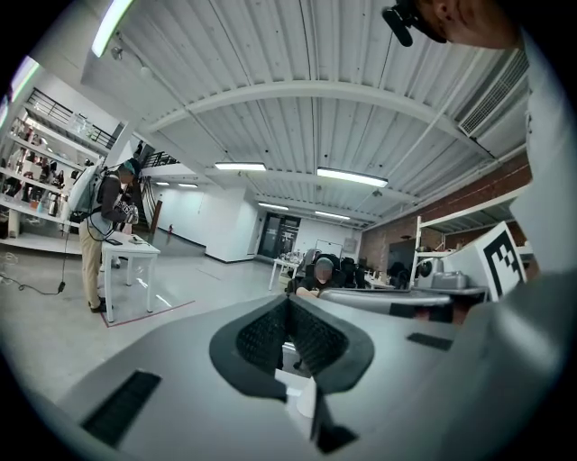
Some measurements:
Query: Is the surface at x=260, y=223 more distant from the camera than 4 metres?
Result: Yes
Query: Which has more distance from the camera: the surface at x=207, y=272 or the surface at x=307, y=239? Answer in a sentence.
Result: The surface at x=307, y=239 sits farther back.
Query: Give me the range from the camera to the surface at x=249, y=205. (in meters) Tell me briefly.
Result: Looks like 5.09 metres.
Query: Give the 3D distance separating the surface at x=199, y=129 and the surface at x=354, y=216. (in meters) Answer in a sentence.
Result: That's roughly 5.07 metres.
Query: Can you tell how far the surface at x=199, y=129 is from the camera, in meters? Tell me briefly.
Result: 1.99 metres from the camera.
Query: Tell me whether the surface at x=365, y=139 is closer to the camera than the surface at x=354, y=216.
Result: Yes
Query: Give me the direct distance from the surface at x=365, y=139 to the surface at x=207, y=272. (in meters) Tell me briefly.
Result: roughly 4.26 metres
